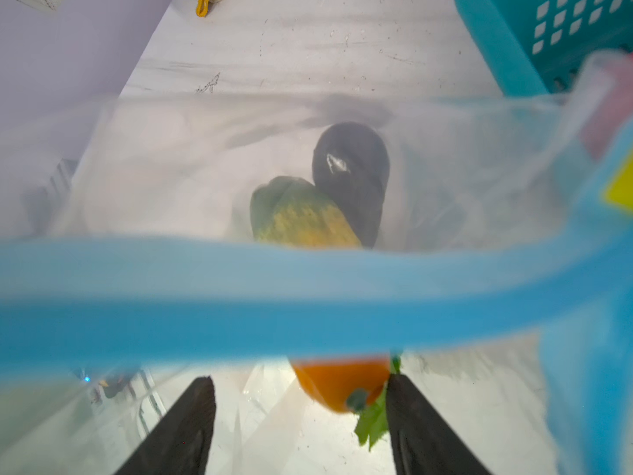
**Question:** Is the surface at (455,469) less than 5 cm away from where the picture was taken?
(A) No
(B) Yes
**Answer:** (A) No

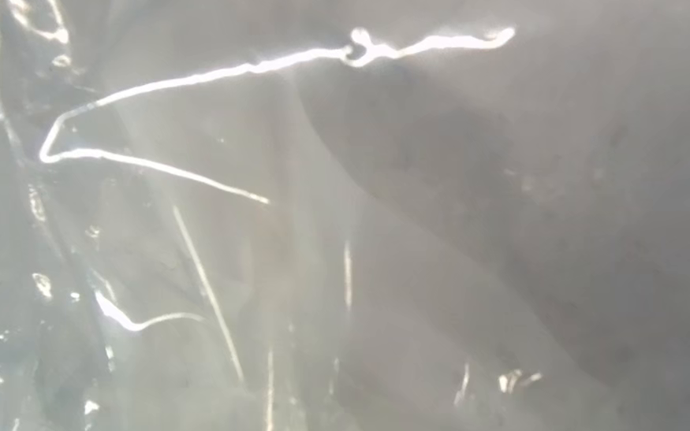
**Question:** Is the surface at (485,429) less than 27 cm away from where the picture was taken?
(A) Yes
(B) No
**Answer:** (A) Yes

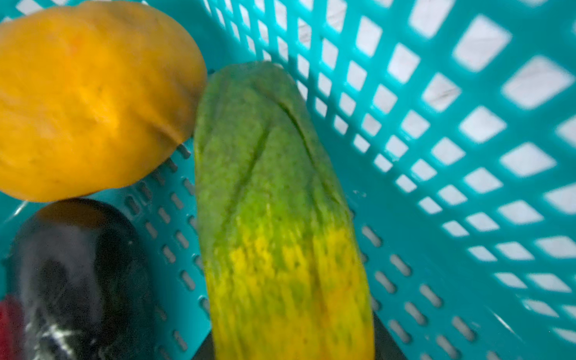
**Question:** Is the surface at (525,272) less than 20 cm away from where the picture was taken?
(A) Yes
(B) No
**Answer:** (A) Yes

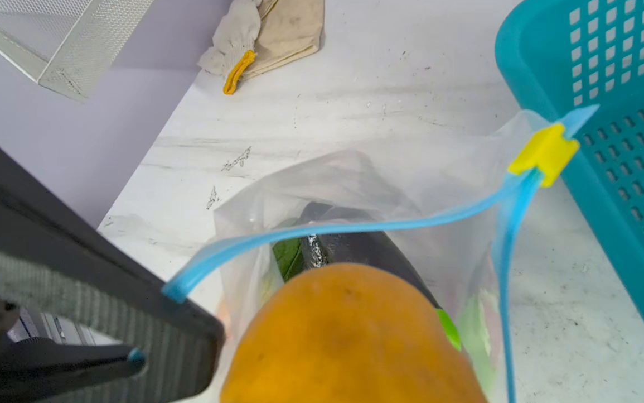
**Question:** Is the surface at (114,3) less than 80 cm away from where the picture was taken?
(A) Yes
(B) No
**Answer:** (A) Yes

